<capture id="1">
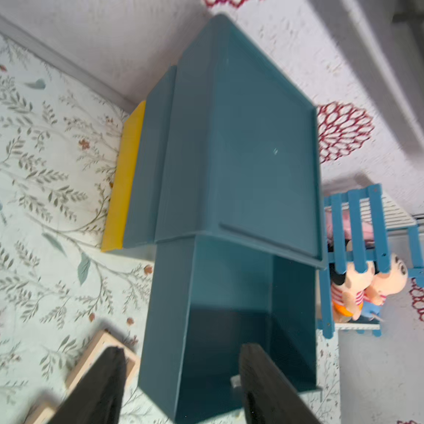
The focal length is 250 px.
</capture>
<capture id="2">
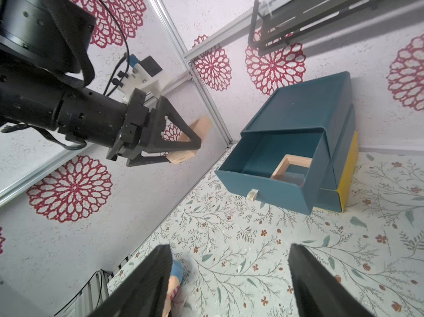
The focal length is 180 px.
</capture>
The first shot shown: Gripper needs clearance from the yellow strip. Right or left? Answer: right
